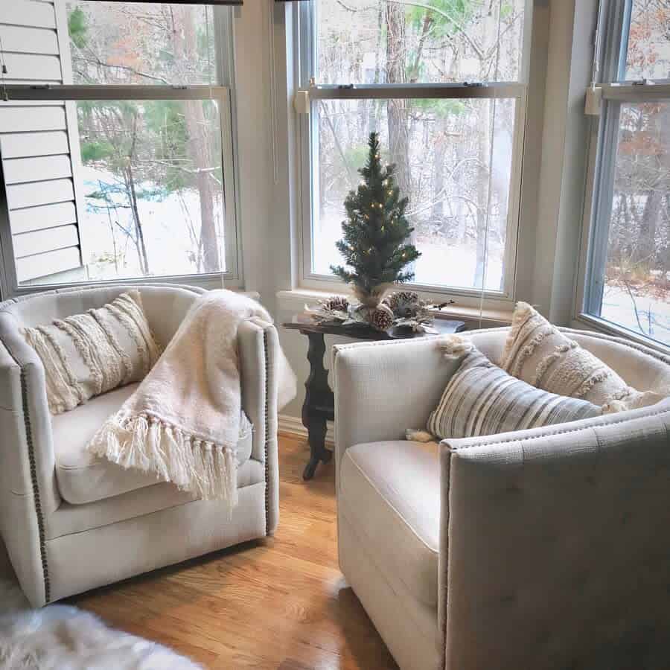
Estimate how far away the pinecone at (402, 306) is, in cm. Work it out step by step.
Edges: (383, 302), (419, 302)
True size ≈ 12.9 cm
Apparent size = 419 - 383 = 36 px
Focal length ≈ 720 px
Distance = focal length · true size / apparent size = 720 · 12.9 / 36 = 258.0 cm
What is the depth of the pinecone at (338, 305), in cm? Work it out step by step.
Edges: (323, 303), (350, 304)
True size ≈ 10.0 cm
Apparent size = √((350 - 323)² + (304 - 303)²) = 27 px
Distance = focal length · true size / apparent size = 720 · 10.0 / 27 = 266.7 cm
